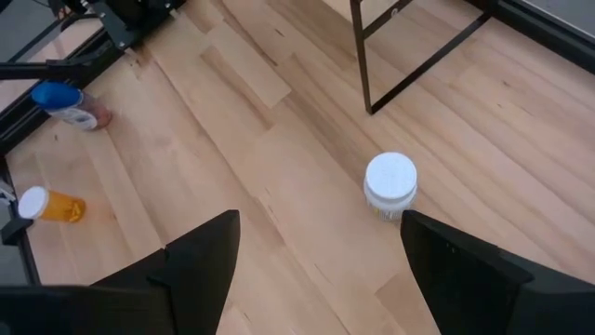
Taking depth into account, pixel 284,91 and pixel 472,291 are 39.6 cm apart.
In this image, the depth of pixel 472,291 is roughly 7.1 cm.
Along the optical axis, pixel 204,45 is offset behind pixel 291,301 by 16.6 cm.
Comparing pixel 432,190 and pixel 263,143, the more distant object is pixel 263,143.
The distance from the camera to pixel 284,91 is 43.7 cm.
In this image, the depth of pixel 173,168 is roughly 44.7 cm.
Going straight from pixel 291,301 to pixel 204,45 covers 42.4 cm.
